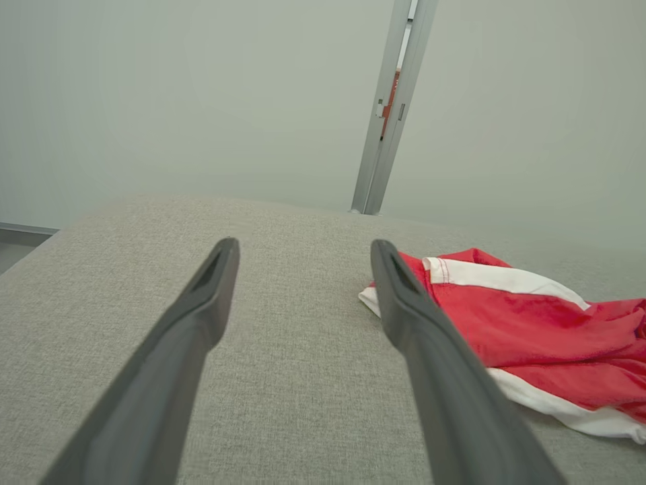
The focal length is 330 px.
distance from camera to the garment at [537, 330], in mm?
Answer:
around 282 mm
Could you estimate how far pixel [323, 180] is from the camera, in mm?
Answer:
around 787 mm
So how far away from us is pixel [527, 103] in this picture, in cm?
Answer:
around 71.2 cm
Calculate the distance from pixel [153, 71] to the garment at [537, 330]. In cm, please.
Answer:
around 77.8 cm
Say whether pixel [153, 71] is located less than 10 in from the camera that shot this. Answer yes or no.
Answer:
no
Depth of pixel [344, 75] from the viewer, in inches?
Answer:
around 26.5 in
